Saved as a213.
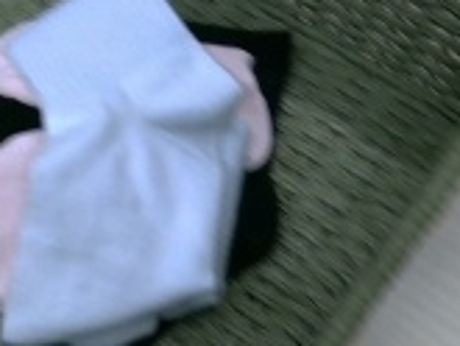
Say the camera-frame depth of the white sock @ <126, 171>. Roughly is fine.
It's roughly 25 cm from the lens.
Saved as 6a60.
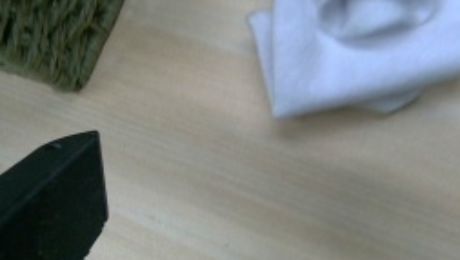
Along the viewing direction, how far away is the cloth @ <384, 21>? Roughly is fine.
It's about 14 cm away.
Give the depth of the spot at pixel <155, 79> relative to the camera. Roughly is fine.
About 17 cm.
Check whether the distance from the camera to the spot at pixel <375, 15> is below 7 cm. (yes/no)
No
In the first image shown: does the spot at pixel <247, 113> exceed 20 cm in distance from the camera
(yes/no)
Yes
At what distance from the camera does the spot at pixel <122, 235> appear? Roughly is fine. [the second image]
Its depth is about 16 cm.
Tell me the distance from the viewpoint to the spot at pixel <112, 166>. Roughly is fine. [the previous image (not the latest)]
Depth: 25 cm.
